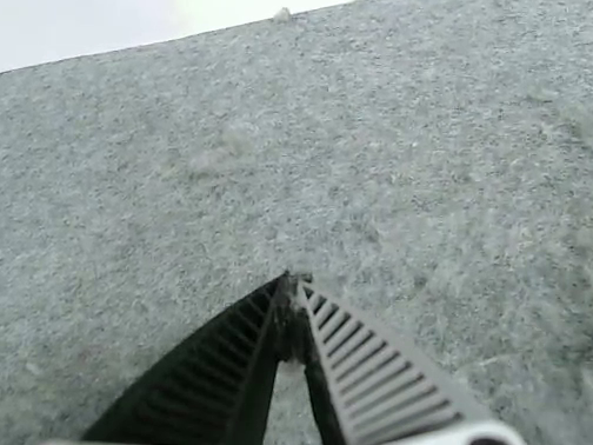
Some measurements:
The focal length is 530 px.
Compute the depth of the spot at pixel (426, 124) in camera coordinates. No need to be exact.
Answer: Approx. 29 centimeters.
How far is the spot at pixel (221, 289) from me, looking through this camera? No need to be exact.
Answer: Approx. 24 centimeters.
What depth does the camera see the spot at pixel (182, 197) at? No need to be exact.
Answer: Approx. 29 centimeters.
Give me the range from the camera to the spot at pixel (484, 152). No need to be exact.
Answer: Approx. 26 centimeters.
